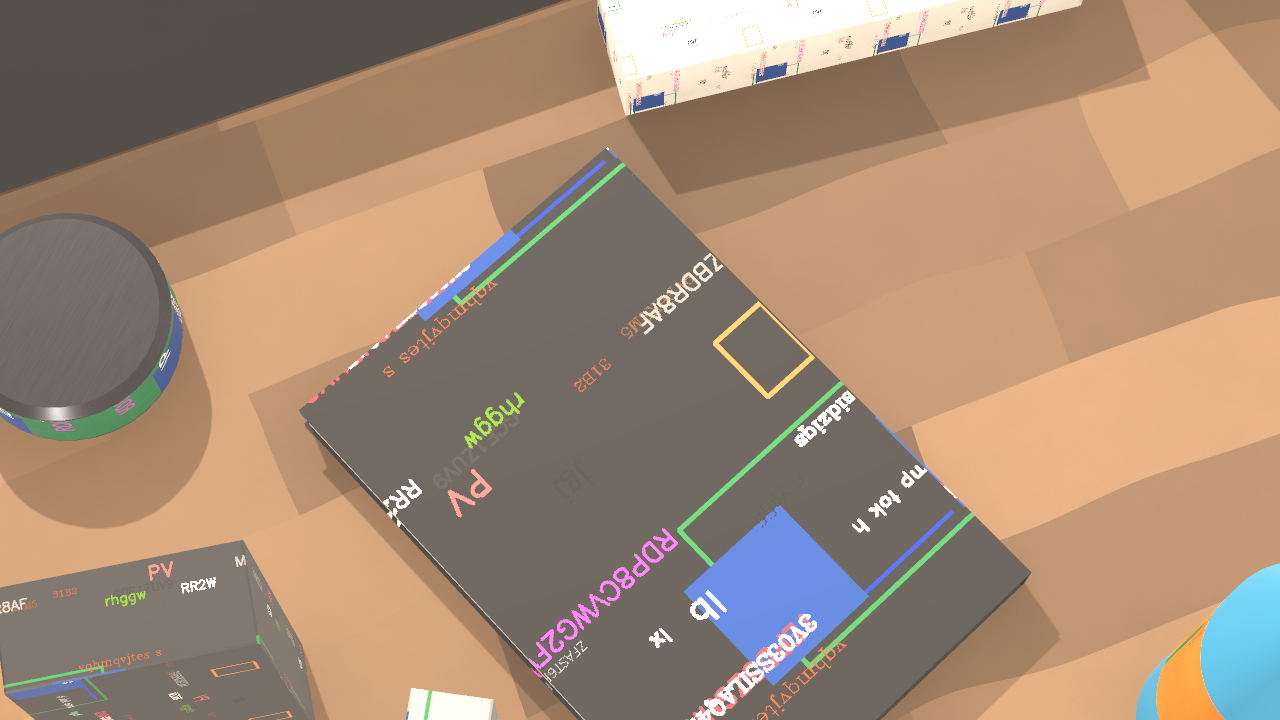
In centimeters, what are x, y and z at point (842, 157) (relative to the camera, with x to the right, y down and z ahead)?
(8.3, -8.3, 105.8)

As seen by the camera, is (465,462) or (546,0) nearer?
(465,462)

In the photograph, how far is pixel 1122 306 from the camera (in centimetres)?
103.9

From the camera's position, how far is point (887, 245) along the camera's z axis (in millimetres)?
1046

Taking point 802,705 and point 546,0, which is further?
point 546,0

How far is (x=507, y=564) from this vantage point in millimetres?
985

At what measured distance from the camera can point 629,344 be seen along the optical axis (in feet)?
3.322

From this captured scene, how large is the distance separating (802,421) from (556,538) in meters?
0.106

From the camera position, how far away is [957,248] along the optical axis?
1.046 meters

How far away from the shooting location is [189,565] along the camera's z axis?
83.1cm

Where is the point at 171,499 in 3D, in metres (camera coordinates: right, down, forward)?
(-0.183, 0.054, 1.011)

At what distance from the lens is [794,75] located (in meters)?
1.069

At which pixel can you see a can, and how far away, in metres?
(82, 327), 0.996 metres

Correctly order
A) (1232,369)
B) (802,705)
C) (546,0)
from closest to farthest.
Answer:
(802,705)
(1232,369)
(546,0)

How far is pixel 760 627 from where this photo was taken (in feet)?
3.210

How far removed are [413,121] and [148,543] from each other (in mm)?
203

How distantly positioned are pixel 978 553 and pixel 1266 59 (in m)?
0.252

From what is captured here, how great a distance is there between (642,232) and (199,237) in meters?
0.179
